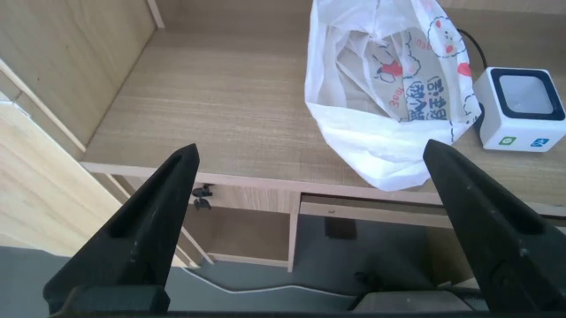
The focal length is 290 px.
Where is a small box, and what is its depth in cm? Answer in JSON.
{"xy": [523, 124], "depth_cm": 39.6}
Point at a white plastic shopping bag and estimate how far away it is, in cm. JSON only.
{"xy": [390, 97], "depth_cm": 49.2}
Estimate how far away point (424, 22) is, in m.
0.458
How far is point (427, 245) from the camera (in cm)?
108.6
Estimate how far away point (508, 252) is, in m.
0.079
